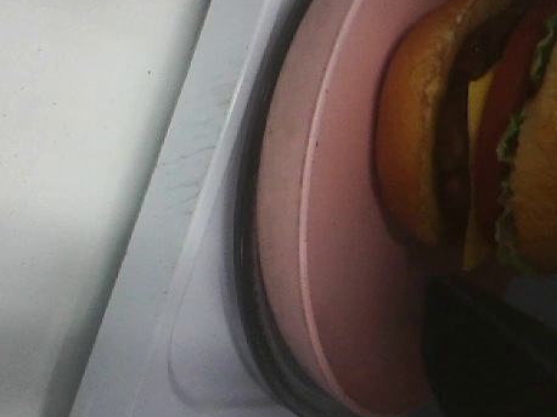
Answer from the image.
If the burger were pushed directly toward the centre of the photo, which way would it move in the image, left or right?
Left.
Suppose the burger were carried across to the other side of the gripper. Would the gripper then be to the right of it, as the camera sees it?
Yes.
